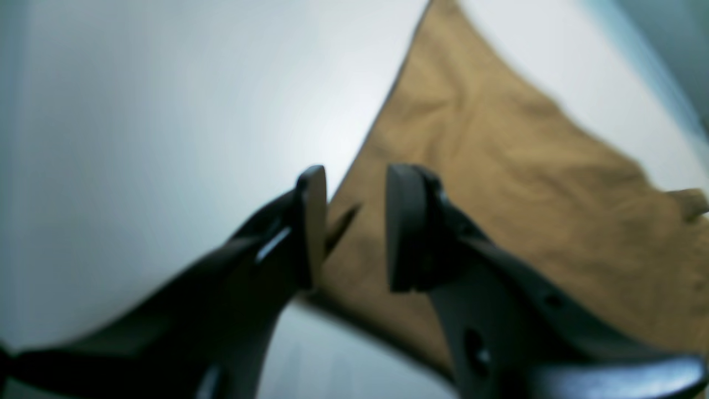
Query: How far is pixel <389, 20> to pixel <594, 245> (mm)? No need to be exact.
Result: 325
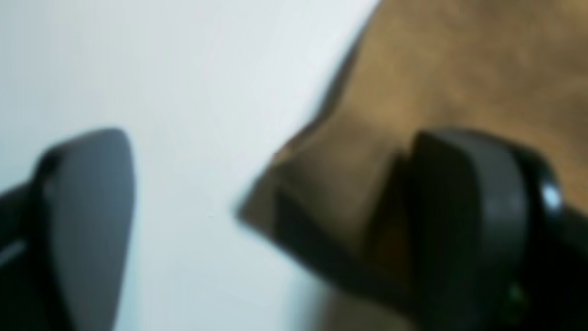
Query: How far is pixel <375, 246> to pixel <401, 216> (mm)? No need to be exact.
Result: 9
